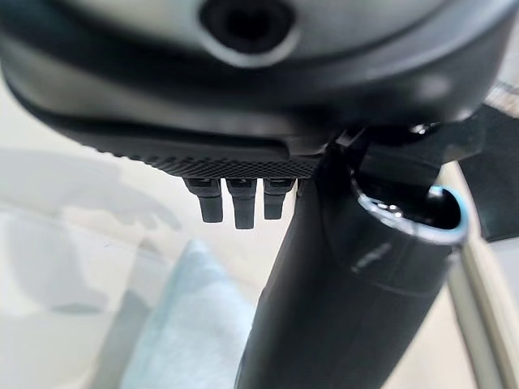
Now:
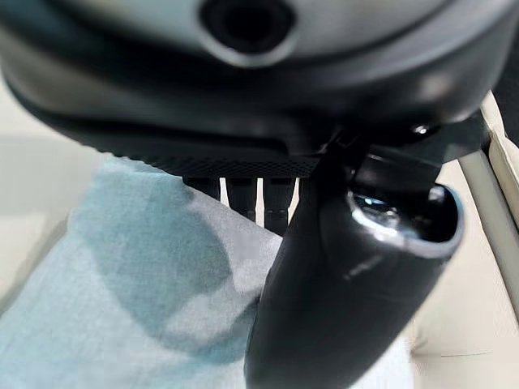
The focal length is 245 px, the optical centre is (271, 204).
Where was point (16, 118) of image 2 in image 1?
[93, 289]
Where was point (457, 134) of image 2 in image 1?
on the gripper
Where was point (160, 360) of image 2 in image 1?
out of view
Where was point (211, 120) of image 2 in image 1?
on the gripper
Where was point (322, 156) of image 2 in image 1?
on the gripper
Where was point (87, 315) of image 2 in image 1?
out of view
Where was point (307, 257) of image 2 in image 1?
on the gripper
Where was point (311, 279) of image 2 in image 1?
on the gripper
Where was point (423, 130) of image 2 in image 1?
on the gripper
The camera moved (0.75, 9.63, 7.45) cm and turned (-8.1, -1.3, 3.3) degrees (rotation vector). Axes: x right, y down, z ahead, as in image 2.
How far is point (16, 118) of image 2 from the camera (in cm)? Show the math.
In image 1: (93, 289)
Lens distortion: small
Corrected for the turn = (93, 289) rotated by (8.1, 1.3, -3.3) degrees = (112, 260)
Parallax in y = 260 - 118 = 142 px
Pixels from centre = 260 - 204 = 56 px
Depth = (focal length * move down - pixels from centre * move ahead) / parallax = (245 * 9.63 - 56 * 7.45) / 142 = (2359.35 - 417.2) / 142 = 1942.15 / 142 = 13.7 cm
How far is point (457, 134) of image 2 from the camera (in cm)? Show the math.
In image 1: it moves with the camera, so can't triangulate
Depth by eye ~ 6.4 cm
